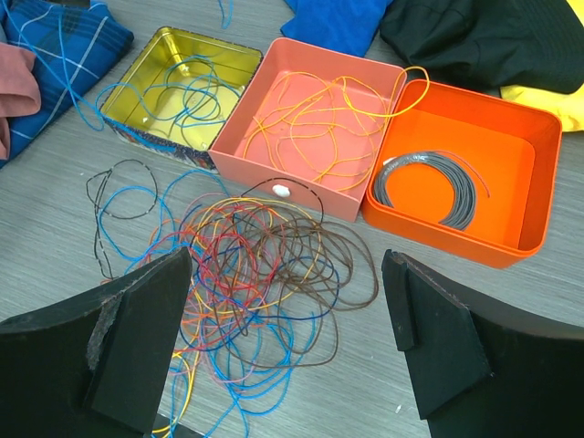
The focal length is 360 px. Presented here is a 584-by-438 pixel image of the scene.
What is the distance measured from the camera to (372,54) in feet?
1.73

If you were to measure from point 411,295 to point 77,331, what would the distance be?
0.10 m

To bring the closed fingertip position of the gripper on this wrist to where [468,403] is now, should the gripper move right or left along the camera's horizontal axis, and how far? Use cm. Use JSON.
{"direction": "right", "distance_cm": 4.3}

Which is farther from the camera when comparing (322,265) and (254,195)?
(254,195)

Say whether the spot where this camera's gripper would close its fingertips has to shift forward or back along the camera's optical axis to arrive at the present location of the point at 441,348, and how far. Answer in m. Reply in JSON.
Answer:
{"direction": "back", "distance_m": 0.052}

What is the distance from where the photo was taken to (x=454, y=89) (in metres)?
0.43

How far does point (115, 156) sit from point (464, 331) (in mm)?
514

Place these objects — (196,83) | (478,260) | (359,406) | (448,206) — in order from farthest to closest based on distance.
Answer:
(196,83) → (448,206) → (478,260) → (359,406)

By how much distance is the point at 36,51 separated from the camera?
512mm

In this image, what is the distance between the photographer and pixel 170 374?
384mm

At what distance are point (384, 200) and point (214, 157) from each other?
208 millimetres

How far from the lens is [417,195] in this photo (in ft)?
1.44

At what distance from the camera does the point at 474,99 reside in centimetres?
42.8

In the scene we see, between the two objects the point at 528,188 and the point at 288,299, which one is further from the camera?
the point at 528,188

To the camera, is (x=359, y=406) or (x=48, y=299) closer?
(x=359, y=406)

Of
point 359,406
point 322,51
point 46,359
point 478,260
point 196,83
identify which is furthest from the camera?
point 196,83

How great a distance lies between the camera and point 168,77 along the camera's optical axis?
0.54 m

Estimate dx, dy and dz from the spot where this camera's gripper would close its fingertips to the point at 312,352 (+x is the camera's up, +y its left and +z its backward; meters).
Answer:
(-0.126, -0.023, -0.233)

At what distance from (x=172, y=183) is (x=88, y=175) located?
12.4cm

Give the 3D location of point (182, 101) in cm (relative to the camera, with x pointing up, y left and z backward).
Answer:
(17.0, 16.1, -51.8)

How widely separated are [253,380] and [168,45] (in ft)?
1.56

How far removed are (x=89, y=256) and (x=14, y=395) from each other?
0.43m

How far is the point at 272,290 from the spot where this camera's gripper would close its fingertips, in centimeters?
26.7

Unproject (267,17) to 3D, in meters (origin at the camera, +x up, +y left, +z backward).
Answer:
(0.325, 0.041, -0.574)

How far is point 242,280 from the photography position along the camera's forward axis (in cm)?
41.2

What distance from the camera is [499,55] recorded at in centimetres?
43.5

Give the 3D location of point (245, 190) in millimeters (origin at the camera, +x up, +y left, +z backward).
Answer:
(36, 62, -459)
